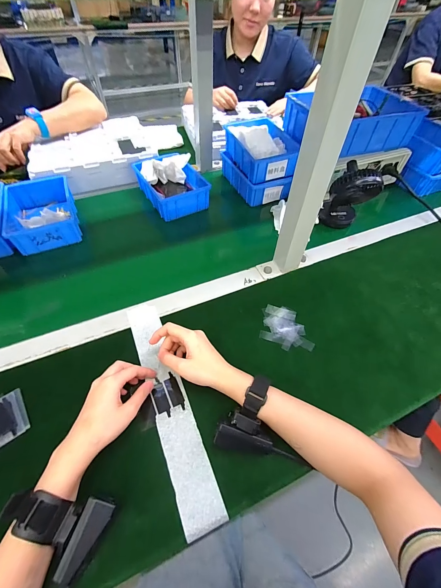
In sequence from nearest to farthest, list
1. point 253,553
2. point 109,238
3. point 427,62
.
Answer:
point 253,553, point 109,238, point 427,62

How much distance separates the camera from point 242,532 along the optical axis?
43.8 centimetres

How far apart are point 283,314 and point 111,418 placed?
308mm

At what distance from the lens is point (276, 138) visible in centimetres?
67.8

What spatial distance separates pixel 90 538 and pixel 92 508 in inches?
0.96

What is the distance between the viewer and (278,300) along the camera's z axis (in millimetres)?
493

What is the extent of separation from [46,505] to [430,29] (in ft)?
6.93

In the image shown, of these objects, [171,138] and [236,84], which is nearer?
[171,138]

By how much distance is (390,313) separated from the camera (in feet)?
1.57

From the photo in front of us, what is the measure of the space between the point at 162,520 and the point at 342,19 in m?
0.57

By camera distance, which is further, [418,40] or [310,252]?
[418,40]

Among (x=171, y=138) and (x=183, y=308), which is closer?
(x=183, y=308)

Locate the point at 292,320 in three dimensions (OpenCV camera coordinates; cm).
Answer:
(12.7, 4.6, 46.5)

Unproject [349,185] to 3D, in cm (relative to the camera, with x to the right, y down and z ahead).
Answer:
(26.1, -22.0, 53.5)

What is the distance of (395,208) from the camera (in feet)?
2.54

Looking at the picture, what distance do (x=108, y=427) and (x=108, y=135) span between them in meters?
0.80

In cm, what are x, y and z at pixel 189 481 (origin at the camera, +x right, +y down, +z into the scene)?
(-3.8, 22.9, 32.3)

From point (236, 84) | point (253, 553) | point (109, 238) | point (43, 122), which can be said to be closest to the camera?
point (253, 553)

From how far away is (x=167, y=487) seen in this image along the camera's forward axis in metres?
0.32

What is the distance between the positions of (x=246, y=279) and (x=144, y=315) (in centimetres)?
20.4

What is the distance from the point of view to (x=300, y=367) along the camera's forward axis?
41.5 cm

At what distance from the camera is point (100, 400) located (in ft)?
1.04

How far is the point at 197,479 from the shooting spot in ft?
1.06
